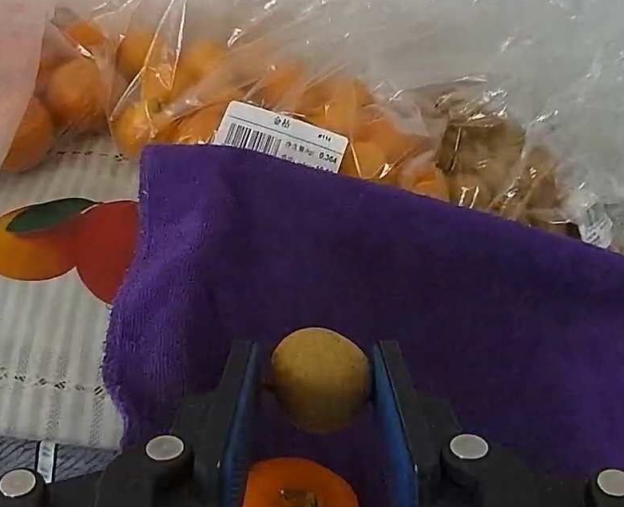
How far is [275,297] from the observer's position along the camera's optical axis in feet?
0.598

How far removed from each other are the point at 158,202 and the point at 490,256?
13.9 centimetres

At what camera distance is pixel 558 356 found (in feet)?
0.684

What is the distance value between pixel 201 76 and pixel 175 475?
0.181 meters

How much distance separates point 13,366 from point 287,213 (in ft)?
0.391

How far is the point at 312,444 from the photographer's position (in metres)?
0.161

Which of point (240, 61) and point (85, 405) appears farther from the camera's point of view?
point (240, 61)

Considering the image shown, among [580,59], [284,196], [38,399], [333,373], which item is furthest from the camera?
[580,59]

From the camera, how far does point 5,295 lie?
16.8 centimetres

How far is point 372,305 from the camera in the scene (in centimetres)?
19.7

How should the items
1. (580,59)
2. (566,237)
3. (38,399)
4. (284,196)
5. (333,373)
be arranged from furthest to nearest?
(580,59)
(566,237)
(284,196)
(38,399)
(333,373)

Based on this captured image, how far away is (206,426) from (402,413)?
37 millimetres

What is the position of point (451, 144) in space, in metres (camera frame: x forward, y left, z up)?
(0.248, -0.074, 0.057)

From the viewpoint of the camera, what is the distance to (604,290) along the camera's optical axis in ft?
0.718

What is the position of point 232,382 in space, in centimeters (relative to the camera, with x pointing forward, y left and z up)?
(9.9, 1.6, -2.7)

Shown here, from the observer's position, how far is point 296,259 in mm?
187

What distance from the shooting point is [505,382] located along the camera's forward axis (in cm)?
19.4

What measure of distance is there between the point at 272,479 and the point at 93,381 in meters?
0.079

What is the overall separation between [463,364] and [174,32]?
0.193 meters

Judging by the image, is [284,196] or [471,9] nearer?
[284,196]

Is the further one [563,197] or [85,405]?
[563,197]

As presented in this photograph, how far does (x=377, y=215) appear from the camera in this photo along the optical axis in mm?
194

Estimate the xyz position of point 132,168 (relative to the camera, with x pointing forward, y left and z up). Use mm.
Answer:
(224, 87, 41)
